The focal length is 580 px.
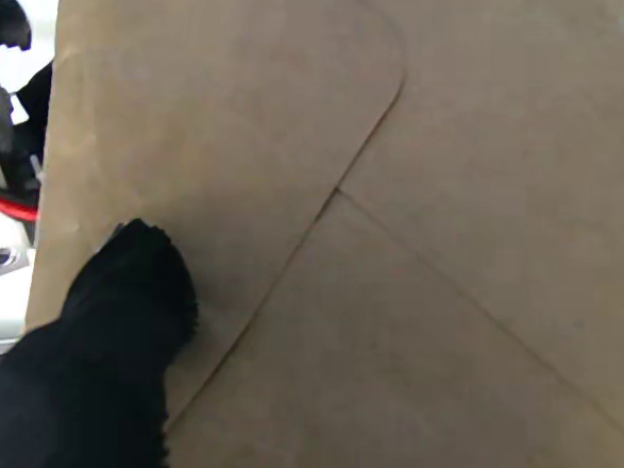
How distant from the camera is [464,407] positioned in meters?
0.100

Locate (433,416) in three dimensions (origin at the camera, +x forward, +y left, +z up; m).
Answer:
(0.100, -0.020, -0.031)

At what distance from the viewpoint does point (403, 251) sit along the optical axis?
11.1 centimetres

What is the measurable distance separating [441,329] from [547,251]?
23 mm

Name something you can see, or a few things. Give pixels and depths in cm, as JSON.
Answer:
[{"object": "brown envelope", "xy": [424, 314], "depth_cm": 10.7}]

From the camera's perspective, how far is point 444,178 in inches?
4.56

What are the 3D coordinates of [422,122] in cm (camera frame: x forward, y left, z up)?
(12.0, -2.1, 2.1)

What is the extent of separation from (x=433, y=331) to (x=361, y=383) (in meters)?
0.016

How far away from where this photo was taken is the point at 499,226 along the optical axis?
112 mm

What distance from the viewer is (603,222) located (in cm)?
11.2

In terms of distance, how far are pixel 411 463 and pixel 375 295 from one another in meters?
0.030

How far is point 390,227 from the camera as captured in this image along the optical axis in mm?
113

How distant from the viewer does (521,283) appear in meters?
0.108

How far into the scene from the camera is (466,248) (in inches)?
4.36

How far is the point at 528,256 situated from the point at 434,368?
0.026 metres
